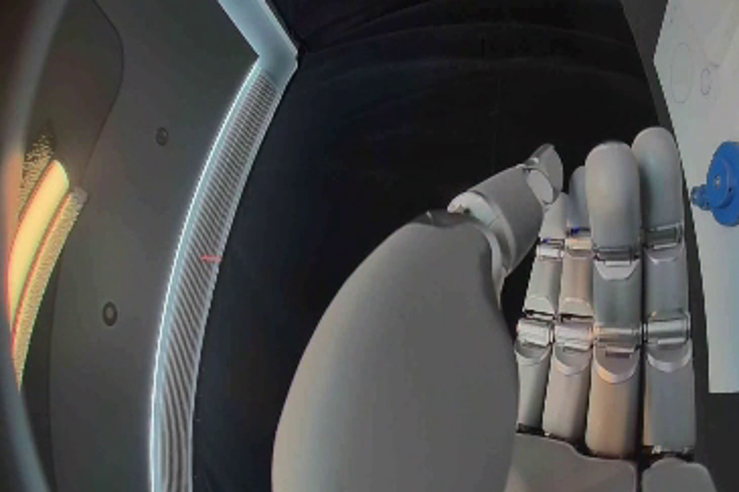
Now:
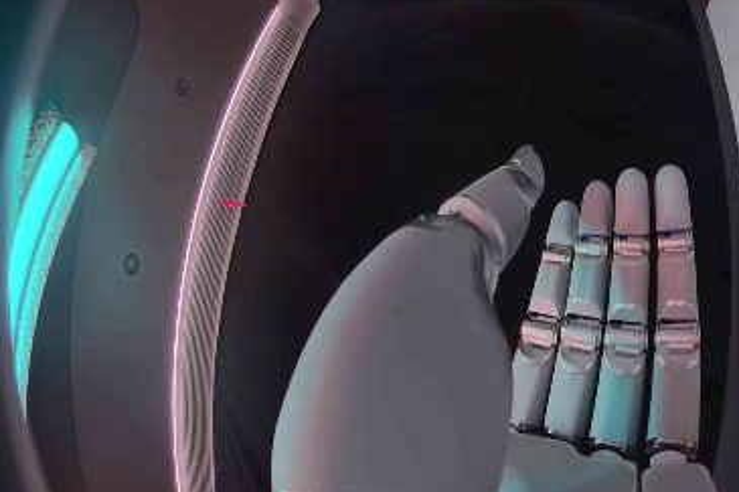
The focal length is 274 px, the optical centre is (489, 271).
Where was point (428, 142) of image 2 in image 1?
[401, 200]
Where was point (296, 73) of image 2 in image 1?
[274, 130]
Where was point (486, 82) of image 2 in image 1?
[456, 140]
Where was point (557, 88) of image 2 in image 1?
[522, 142]
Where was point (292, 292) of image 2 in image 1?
[270, 348]
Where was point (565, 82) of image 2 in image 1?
[529, 136]
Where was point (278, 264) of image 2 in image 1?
[256, 319]
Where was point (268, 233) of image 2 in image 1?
[245, 289]
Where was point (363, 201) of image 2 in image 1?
[340, 257]
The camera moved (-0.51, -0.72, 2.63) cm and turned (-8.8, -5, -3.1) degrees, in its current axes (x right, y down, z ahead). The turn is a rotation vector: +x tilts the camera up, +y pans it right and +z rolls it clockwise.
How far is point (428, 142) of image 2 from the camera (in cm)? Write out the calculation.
Match in image 1: (401, 200)
Lens distortion: too large to triangulate
Estimated depth: about 67.8 cm
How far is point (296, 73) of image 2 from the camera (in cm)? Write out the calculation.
Match in image 1: (274, 130)
Lens distortion: too large to triangulate
Estimated depth: about 103.8 cm
